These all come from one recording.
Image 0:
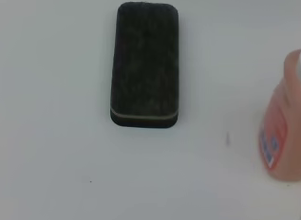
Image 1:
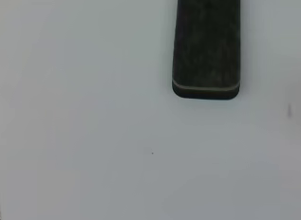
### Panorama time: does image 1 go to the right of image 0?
No

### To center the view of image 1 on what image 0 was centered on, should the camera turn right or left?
Right

